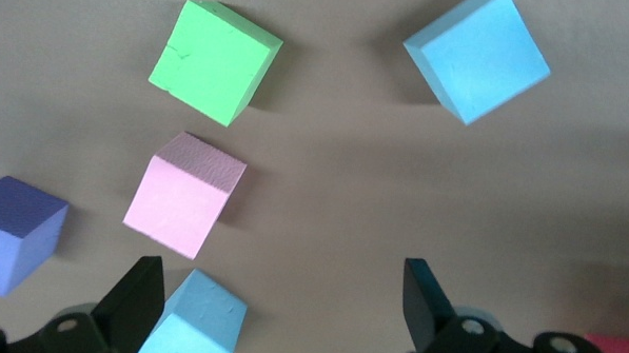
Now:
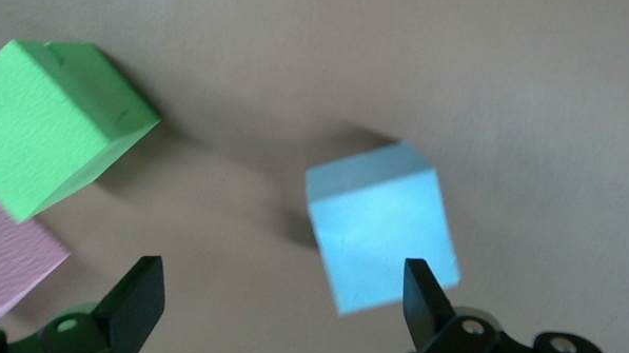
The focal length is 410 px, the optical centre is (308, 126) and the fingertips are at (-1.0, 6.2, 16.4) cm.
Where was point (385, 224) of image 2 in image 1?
[481, 44]
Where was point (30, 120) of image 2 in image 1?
[214, 52]
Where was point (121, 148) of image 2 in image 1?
[268, 63]
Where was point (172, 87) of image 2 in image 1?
[284, 13]
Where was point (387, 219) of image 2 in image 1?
[482, 39]
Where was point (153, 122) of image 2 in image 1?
[279, 43]
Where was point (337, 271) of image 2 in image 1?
[455, 91]
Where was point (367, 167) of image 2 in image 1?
[453, 16]
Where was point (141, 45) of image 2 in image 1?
out of view
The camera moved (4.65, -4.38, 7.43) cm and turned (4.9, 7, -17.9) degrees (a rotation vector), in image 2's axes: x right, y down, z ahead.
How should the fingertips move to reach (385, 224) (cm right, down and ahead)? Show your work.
In image 1: (481, 44)
Lens distortion: small
Without the rotation = (481, 44) rotated by (-4.9, -7, 17.9) degrees = (435, 129)
Shift in y = 129 - 224 = -95 px
Pixels from centre = 129 - 126 = 3 px
Depth = (focal length * move down - pixels from centre * move ahead) / shift = (410 * (-4.38) - 3 * 7.43) / (-95) = (-1795.8 - 22.29) / (-95) = -1818.09 / (-95) = 19.1 cm
Right of the camera = (x - centre x) * depth / focal length = (385 - 308) * 19.1 / 410 = 3.6 cm
Down from the camera = (y - centre y) * depth / focal length = (224 - 126) * 19.1 / 410 = 4.6 cm
From the fingertips = (right, down, depth) - fingertips = (3.6, 4.6, 19.1) - (-1.0, 6.2, 16.4) = (4.6, -1.6, 2.7) cm
Between the fingers? no
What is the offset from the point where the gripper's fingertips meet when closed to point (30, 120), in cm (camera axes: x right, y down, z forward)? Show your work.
In image 1: (214, 52)
Lens distortion: small
Without the rotation = (214, 52) rotated by (-4.9, -7, 17.9) degrees = (185, 52)
Shift in x = 185 - 30 = 155 px
Pixels from centre = 185 - 308 = -123 px
Depth = (focal length * move right - pixels from centre * move ahead) / shift = (410 * 4.65 - (-123) * 7.43) / 155 = (1906.5 - (-913.89)) / 155 = 2820.39 / 155 = 18.2 cm
Right of the camera ≈ -12.5 cm
Down from the camera ≈ -0.3 cm
From the fingertips = (right, down, depth) - fingertips = (-12.5, -0.3, 18.2) - (-1.0, 6.2, 16.4) = (-11.5, -6.5, 1.8) cm
Between the fingers? no
